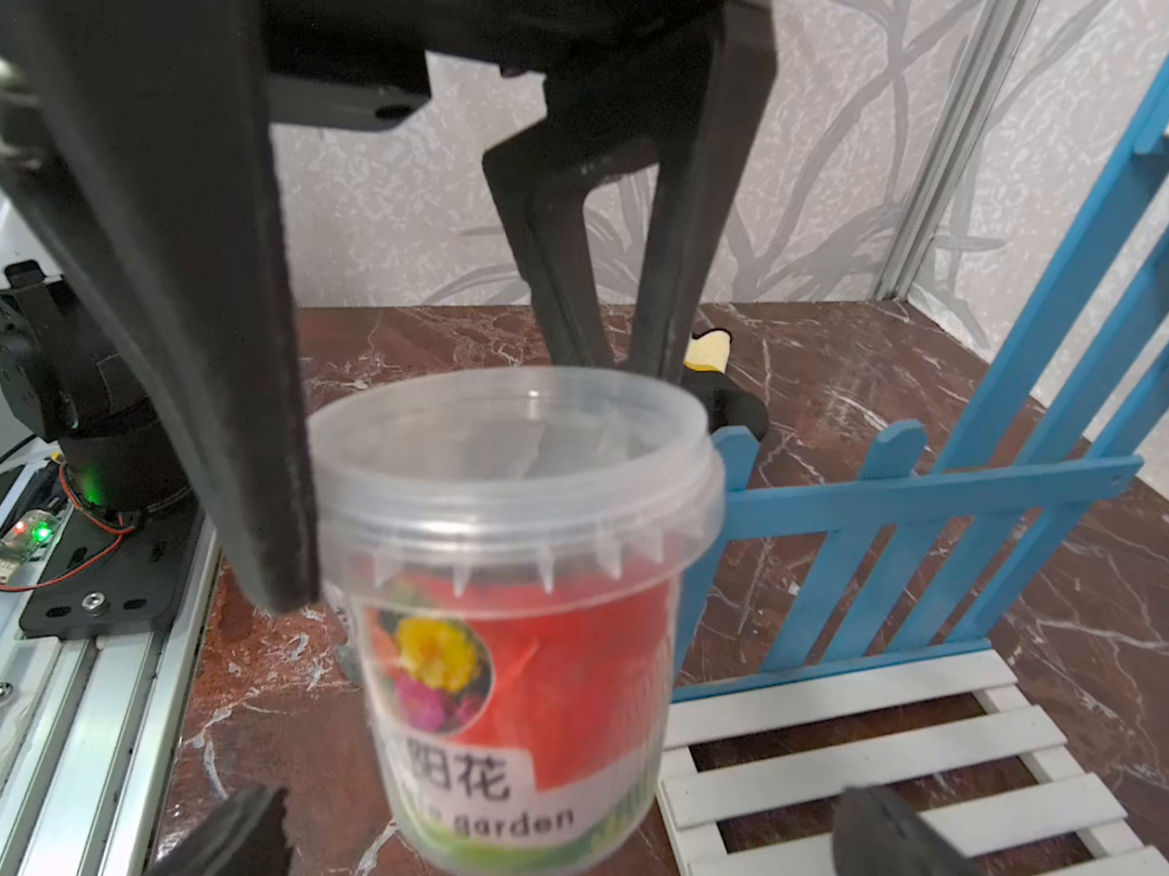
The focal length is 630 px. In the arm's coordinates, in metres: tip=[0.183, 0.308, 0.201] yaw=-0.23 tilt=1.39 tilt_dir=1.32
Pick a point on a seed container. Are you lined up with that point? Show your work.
Seed container: at (517, 625)
Spot straight below the gripper: (563, 810)
Gap right in the image ≈ -0.009 m
Gap up in the image ≈ 0.006 m
Image right, in the arm's axes = (cos(yaw), sin(yaw)) = (cos(-0.23), sin(-0.23)) = (0.974, -0.228)
Image up, in the arm's axes = (-sin(yaw), cos(yaw)) = (0.228, 0.974)
Move = gap right × image right + gap up × image up = -0.009 × (0.974, -0.228) + 0.006 × (0.228, 0.974) = (-0.007, 0.008) m
Goal = tip + move = (0.183, 0.308) + (-0.007, 0.008) = (0.176, 0.316) m
Distance to move = √((-0.007)² + 0.008²) = 0.011 m
Lined up (within 0.02 m)? 0.011 < 0.02, so yes
